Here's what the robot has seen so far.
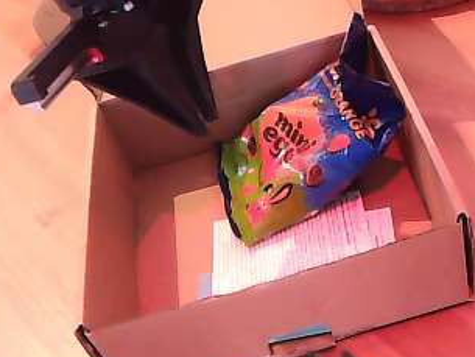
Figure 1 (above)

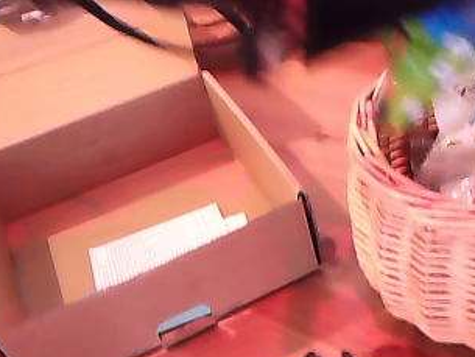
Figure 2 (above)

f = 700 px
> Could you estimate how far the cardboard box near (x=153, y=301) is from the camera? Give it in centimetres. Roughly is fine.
42 cm.
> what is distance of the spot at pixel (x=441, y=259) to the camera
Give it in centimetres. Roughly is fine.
33 cm.
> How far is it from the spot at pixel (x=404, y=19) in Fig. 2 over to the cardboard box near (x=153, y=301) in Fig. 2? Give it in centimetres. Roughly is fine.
22 cm.
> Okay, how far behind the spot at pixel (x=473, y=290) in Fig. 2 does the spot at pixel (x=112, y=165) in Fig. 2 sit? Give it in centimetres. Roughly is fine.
27 cm.
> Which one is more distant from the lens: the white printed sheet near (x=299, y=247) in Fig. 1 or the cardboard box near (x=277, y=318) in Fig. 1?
The white printed sheet.
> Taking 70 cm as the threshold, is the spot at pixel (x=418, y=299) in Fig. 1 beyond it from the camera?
No.
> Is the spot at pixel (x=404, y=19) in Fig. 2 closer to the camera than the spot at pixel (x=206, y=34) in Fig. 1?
Yes.
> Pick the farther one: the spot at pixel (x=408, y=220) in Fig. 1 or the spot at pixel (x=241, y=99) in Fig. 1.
The spot at pixel (x=241, y=99) in Fig. 1.
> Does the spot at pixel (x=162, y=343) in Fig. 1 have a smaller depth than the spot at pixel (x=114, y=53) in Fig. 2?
Yes.
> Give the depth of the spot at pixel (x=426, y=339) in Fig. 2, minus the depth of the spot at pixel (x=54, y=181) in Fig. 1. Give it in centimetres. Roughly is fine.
-16 cm.
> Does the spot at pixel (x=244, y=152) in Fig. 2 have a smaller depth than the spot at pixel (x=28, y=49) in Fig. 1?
Yes.
